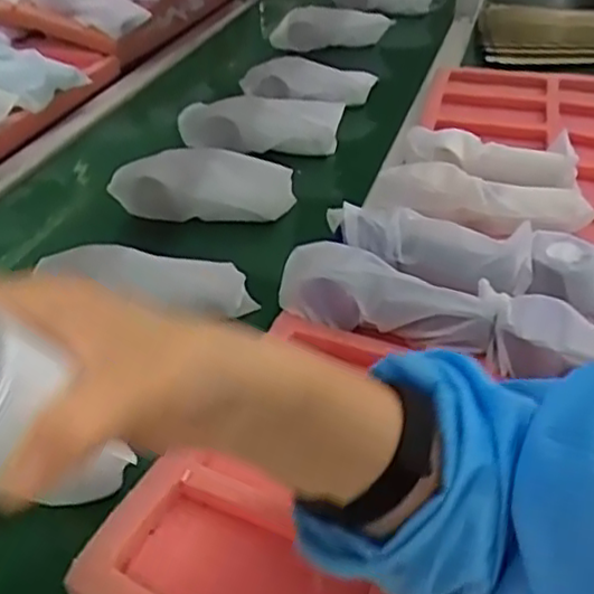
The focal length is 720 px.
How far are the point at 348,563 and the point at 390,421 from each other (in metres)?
0.074

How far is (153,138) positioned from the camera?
3.788ft

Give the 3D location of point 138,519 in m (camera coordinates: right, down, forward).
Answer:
(-0.098, 0.137, 0.447)

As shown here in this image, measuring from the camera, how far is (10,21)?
3.504 ft

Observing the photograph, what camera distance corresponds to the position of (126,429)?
24.6cm

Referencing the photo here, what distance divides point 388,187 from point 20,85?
510 millimetres

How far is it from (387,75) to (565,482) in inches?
38.49

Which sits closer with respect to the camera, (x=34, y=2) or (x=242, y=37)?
(x=34, y=2)

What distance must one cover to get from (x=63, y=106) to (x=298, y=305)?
53.3cm

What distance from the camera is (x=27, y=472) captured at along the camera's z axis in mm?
219

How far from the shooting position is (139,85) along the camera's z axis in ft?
3.587

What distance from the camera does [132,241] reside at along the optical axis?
0.762 metres

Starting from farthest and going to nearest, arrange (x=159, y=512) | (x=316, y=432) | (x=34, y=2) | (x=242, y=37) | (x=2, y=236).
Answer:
(x=242, y=37) > (x=34, y=2) > (x=2, y=236) > (x=159, y=512) > (x=316, y=432)

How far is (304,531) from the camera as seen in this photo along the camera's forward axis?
35.8cm

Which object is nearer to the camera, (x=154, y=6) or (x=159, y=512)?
(x=159, y=512)

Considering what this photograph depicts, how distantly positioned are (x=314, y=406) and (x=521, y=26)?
1.141 m

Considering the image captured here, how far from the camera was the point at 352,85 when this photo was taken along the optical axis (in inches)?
38.49

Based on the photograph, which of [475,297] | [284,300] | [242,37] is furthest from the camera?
[242,37]

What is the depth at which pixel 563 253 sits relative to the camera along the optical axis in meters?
0.574

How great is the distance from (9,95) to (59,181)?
202 mm

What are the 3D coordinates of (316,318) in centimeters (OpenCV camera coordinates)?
(1.5, 1.7, 57.8)

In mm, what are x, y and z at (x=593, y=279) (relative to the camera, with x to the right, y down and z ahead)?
(235, -14, 559)

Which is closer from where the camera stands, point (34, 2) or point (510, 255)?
point (510, 255)
